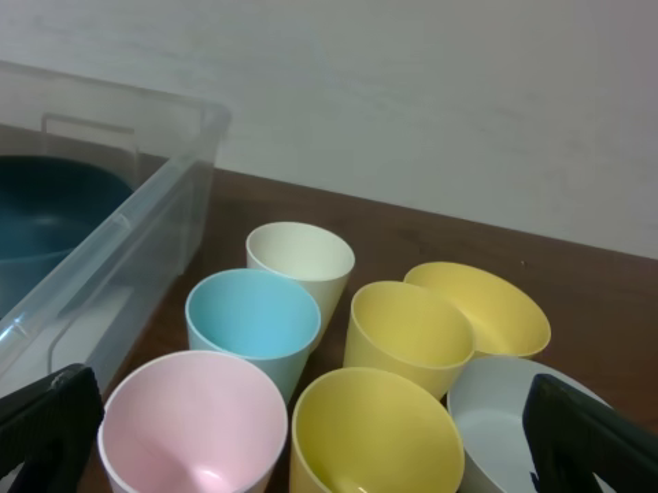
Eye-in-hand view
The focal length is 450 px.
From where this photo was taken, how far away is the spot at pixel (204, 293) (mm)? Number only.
260

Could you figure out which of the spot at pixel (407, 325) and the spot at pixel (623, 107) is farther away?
spot at pixel (623, 107)

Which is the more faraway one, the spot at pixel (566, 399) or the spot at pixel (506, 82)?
spot at pixel (506, 82)

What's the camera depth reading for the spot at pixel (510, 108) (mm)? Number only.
547

